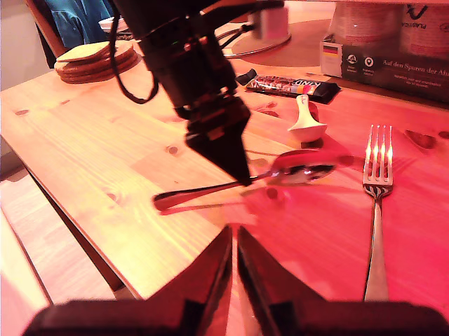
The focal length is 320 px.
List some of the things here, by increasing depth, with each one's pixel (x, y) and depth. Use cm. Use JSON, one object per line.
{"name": "silver fork", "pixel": [377, 180], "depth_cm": 31.3}
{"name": "white plastic scoop", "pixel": [306, 129], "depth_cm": 35.5}
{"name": "white cup", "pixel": [424, 31], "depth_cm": 38.7}
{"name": "cardboard box", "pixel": [415, 65], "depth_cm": 41.2}
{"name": "white cup", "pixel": [357, 24], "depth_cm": 44.8}
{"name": "round wooden coaster", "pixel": [90, 51], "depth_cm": 72.4}
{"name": "round wooden coaster", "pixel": [107, 74], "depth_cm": 72.4}
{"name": "round wooden coaster", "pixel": [125, 50], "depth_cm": 76.9}

